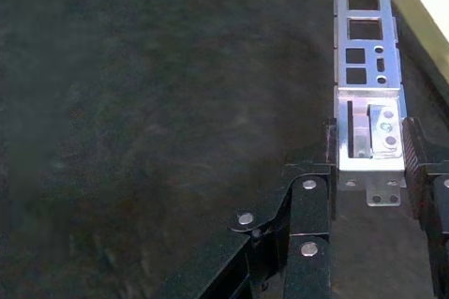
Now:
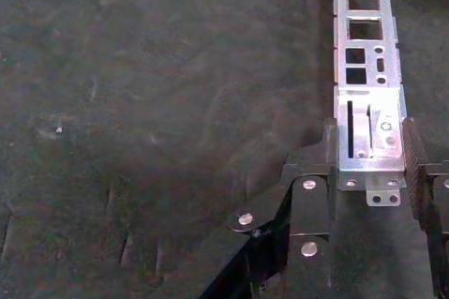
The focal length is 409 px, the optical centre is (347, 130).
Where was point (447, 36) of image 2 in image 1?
out of view
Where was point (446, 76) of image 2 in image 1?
[296, 25]
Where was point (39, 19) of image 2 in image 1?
out of view
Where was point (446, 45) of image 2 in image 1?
out of view
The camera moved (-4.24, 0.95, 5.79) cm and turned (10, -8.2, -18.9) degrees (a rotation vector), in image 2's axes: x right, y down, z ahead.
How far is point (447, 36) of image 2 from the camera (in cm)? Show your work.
Match in image 1: out of view, so can't triangulate
Depth by eye ≈ 31.0 cm
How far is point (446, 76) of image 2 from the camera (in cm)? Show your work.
Match in image 1: (296, 25)
Lens distortion: small
With the camera's turn undone = (296, 25) rotated by (-10, 8.2, 18.9) degrees = (379, 97)
Parallax in x = 379 - 446 = -67 px
Pixels from centre = 379 - 347 = 32 px
Depth = (focal length * move right - pixels from centre * move ahead) / parallax = (409 * (-4.24) - 32 * 5.79) / (-67) = (-1734.16 - 185.28) / (-67) = -1919.44 / (-67) = 28.6 cm
